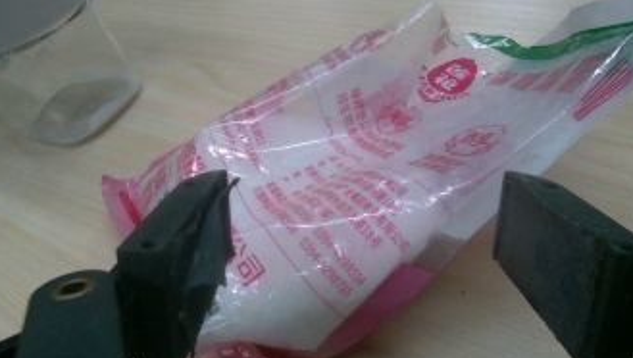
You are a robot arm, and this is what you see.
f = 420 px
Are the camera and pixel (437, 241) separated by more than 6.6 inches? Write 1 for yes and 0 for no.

0

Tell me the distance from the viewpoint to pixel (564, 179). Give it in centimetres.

18.8 centimetres

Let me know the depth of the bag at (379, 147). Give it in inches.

6.0 inches

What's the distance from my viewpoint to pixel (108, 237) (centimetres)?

20.9 centimetres

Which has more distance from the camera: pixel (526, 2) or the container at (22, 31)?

Pixel (526, 2)

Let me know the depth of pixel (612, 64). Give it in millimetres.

131 millimetres

